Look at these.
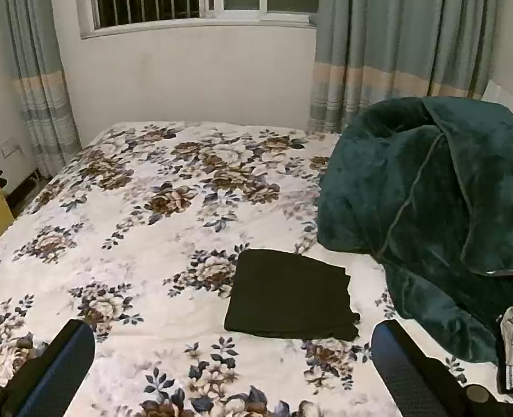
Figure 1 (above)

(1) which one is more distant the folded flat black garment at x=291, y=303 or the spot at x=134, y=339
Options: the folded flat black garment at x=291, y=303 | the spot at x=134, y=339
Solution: the folded flat black garment at x=291, y=303
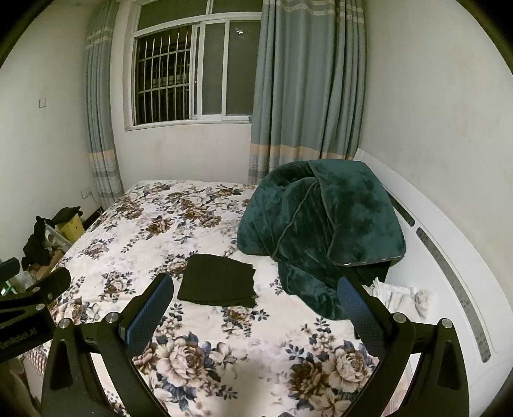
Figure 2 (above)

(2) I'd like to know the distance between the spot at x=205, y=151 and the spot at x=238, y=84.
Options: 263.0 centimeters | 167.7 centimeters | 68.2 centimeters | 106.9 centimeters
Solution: 68.2 centimeters
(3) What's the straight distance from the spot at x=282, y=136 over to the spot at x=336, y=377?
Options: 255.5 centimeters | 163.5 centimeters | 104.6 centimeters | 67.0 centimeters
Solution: 163.5 centimeters
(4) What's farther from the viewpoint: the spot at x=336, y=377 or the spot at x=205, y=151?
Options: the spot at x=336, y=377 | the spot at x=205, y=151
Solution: the spot at x=205, y=151
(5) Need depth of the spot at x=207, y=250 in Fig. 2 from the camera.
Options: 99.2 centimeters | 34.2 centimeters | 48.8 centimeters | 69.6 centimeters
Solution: 99.2 centimeters
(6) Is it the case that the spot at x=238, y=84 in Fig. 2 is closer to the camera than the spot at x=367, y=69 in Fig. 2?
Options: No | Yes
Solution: No
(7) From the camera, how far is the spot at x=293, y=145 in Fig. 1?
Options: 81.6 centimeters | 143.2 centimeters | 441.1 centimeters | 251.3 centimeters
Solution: 143.2 centimeters
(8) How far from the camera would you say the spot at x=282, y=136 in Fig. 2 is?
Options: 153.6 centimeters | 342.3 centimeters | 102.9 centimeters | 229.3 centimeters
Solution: 153.6 centimeters
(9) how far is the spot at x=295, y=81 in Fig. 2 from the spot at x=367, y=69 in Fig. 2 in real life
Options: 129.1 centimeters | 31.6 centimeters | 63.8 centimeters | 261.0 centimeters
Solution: 63.8 centimeters
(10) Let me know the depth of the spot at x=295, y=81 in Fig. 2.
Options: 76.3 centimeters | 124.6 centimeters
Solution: 124.6 centimeters
